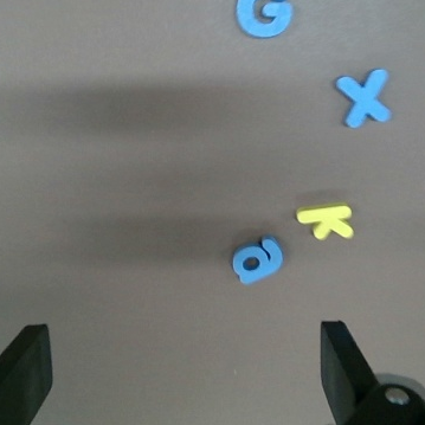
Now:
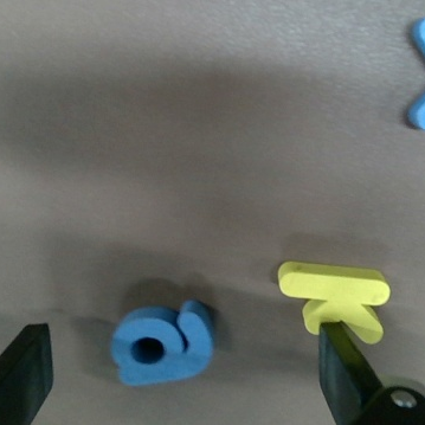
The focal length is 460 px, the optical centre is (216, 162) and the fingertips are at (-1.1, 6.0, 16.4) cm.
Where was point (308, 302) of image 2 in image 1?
[314, 224]
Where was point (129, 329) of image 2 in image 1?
[240, 255]
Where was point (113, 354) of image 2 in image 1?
[234, 269]
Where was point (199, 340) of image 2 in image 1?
[275, 252]
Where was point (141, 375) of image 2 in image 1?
[251, 277]
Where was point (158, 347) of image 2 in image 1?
[256, 261]
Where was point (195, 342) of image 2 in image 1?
[273, 254]
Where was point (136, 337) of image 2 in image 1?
[244, 258]
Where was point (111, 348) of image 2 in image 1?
[233, 266]
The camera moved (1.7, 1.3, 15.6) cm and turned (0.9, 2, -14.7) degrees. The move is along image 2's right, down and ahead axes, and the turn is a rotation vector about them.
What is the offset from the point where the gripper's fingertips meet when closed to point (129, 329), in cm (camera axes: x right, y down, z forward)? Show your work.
Same point in image 1: (240, 255)
Lens distortion: small
Without the rotation = (240, 255) rotated by (-0.9, -2, 14.7) degrees = (199, 263)
Parallax in x = 199 − 129 = 70 px
Pixels from centre = 199 − 216 = -17 px
Depth = (focal length × move right − pixels from centre × move ahead) / parallax = (460 × 1.7 − (-17) × 15.6) / 70 = (782 − (-265.2)) / 70 = 1047.2 / 70 = 15.0 cm
Right of the camera = (x − centre x) × depth / focal length = (129 − 216) × 15.0 / 460 = -2.8 cm
Down from the camera = (y − centre y) × depth / focal length = (329 − 162) × 15.0 / 460 = 5.4 cm
Offset = (right, down, depth) − fingertips = (-2.8, 5.4, 15.0) − (-1.1, 6.0, 16.4) = (-1.7, -0.6, -1.4) cm
Would closing now pinch that exact spot? yes
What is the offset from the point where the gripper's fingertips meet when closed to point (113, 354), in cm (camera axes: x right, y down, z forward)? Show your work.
Same point in image 1: (234, 269)
Lens distortion: small
Without the rotation = (234, 269) rotated by (-0.9, -2, 14.7) degrees = (189, 276)
Parallax in y = 276 − 354 = -78 px
Pixels from centre = 276 − 162 = 114 px
Depth = (focal length × move down − pixels from centre × move ahead) / parallax = (460 × 1.3 − 114 × 15.6) / (-78) = (598 − 1778.4) / (-78) = -1180.4 / (-78) = 15.1 cm
Right of the camera = (x − centre x) × depth / focal length = (113 − 216) × 15.1 / 460 = -3.4 cm
Down from the camera = (y − centre y) × depth / focal length = (354 − 162) × 15.1 / 460 = 6.3 cm
Offset = (right, down, depth) − fingertips = (-3.4, 6.3, 15.1) − (-1.1, 6.0, 16.4) = (-2.3, 0.3, -1.3) cm
Would closing now pinch that exact spot? maybe
